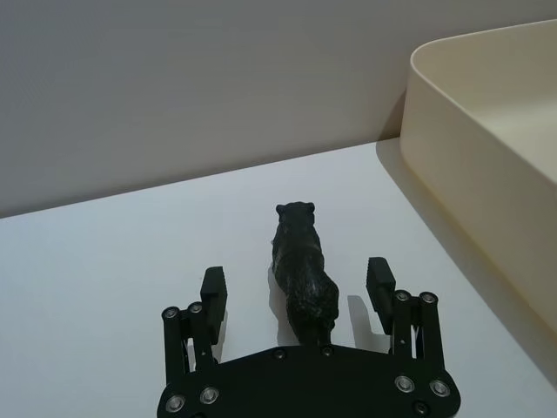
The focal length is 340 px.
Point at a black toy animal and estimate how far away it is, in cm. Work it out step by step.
Pixel: (301, 271)
Edge pixels: (277, 282), (324, 269)
Span in pixels = √((324 - 277)² + (282 - 269)²) = 49 px
Actual span ≈ 2.4 cm
Depth = focal length · actual span / span in pixels = 340 · 2.4 / 49 = 16.7 cm
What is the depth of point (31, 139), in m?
0.222
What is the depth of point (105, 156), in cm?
24.8
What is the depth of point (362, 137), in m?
0.311
